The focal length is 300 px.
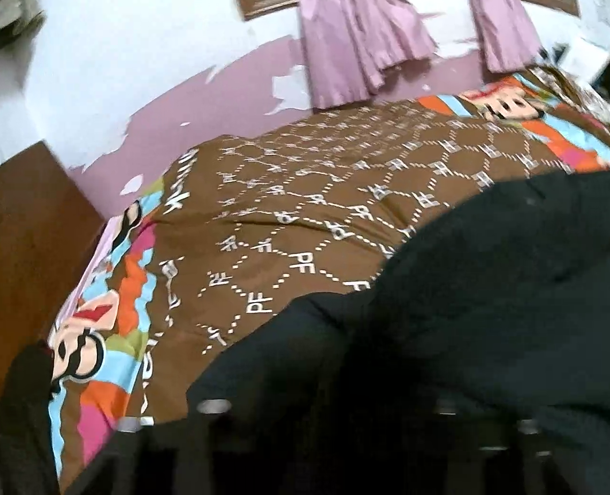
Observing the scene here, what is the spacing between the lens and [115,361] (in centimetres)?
37.1

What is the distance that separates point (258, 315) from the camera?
0.28 metres

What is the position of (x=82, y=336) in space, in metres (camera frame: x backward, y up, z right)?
(-0.416, -0.152, -0.420)

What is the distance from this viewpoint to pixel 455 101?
29.56 inches

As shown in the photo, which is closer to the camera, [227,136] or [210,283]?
[210,283]

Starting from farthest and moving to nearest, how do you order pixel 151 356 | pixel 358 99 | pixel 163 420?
pixel 358 99 > pixel 151 356 > pixel 163 420

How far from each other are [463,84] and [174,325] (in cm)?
126.2

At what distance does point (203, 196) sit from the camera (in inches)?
24.35

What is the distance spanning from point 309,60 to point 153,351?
0.93 m

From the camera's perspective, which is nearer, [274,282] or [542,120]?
[274,282]

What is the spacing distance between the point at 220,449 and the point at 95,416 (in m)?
0.39

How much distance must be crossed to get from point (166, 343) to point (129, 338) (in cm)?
16.0

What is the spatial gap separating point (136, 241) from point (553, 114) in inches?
49.96

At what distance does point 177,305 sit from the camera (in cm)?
38.3

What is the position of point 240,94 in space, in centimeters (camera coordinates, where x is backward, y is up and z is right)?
(-90.1, 53.0, -22.8)

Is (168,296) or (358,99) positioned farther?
(358,99)

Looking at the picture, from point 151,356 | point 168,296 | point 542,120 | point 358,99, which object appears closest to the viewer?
point 151,356

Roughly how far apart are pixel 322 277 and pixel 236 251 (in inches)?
5.39

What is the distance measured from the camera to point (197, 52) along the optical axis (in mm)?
787

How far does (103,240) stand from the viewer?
91.7 cm

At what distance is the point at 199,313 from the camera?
1.040ft

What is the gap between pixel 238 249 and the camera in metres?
0.39

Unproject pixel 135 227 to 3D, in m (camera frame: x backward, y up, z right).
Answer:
(-0.719, 0.066, -0.470)
